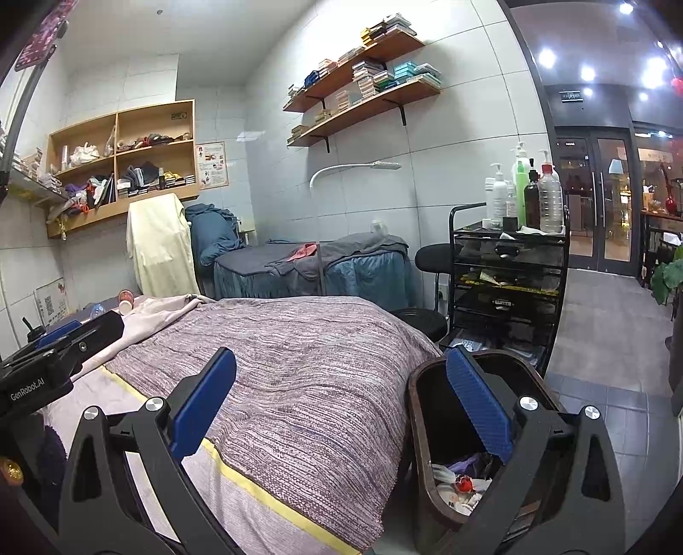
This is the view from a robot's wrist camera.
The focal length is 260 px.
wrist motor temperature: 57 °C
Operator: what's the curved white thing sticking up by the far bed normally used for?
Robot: It looks like a lamp, which is used to light up the area below it.
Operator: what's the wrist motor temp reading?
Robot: The wrist motor temperature is 57 °C.
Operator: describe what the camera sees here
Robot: A tiled room with two covered beds, wall shelves, a black cart holding pump bottles and an open bin, with dark gripper arms with blue pads in the foreground.
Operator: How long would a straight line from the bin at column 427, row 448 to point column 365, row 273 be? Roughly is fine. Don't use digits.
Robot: eighty-nine centimetres
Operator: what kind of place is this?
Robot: an indoor room with beds, like a massage or spa room
